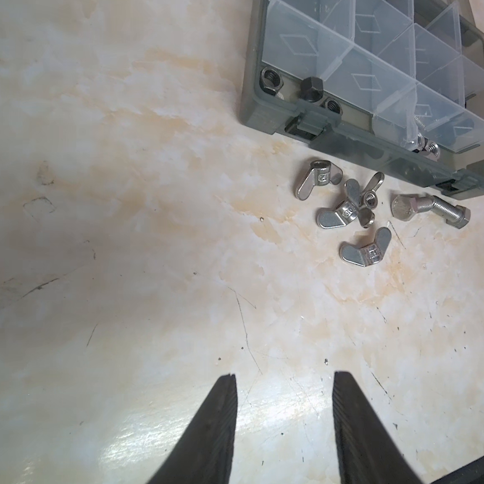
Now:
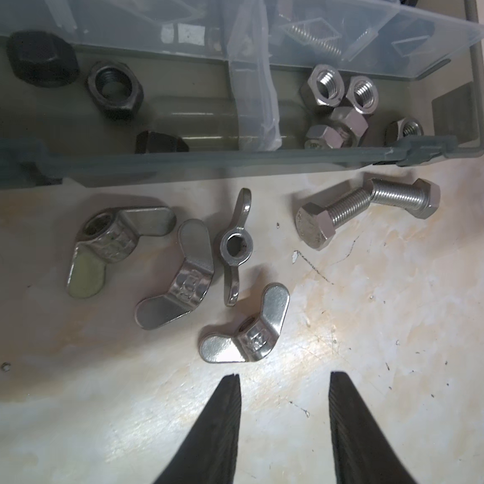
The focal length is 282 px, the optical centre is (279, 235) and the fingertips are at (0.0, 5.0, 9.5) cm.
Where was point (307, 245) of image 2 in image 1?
[396, 218]
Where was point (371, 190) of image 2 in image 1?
[432, 200]
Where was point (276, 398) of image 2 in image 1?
[371, 301]
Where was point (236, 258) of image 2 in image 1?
[370, 206]
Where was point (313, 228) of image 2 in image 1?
[405, 206]
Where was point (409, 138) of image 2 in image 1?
[462, 171]
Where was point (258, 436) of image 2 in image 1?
[359, 319]
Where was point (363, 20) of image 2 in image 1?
[446, 111]
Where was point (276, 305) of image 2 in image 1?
[384, 239]
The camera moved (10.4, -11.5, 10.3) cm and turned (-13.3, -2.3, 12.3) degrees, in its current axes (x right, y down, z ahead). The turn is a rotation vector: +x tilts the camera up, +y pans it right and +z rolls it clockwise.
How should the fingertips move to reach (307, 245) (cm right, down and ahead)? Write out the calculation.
Same point in image 1: (396, 218)
Lens distortion: small
With the camera's turn undone = (396, 218) rotated by (13.3, 2.3, -12.3) degrees = (402, 121)
Disparity in y = 121 - 245 = -124 px
Pixels from centre = 121 - 235 = -114 px
Depth = (focal length · move down - pixels from centre · move ahead) / disparity = (282 · (-11.5) - (-114) · 10.3) / (-124) = (-3243 - (-1174.2)) / (-124) = -2068.8 / (-124) = 16.7 cm
Right of the camera = (x - centre x) · depth / focal length = (307 - 279) · 16.7 / 282 = 1.7 cm
Down from the camera = (y - centre y) · depth / focal length = (245 - 235) · 16.7 / 282 = 0.6 cm
Offset = (right, down, depth) - fingertips = (1.7, 0.6, 16.7) - (0.0, 5.0, 9.5) = (1.7, -4.4, 7.2) cm
Would the fingertips close on that exact spot? no
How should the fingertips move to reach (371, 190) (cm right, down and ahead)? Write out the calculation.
Same point in image 1: (432, 200)
Lens distortion: small
With the camera's turn undone = (432, 200) rotated by (13.3, 2.3, -12.3) degrees = (439, 92)
Disparity in y = 92 - 190 = -98 px
Pixels from centre = 92 - 235 = -143 px
Depth = (focal length · move down - pixels from centre · move ahead) / disparity = (282 · (-11.5) - (-143) · 10.3) / (-98) = (-3243 - (-1472.9)) / (-98) = -1770.1 / (-98) = 18.1 cm
Right of the camera ≈ 5.9 cm
Down from the camera ≈ -2.7 cm
Offset = (right, down, depth) - fingertips = (5.9, -2.7, 18.1) - (0.0, 5.0, 9.5) = (5.9, -7.7, 8.6) cm
Would the fingertips close on that exact spot? no
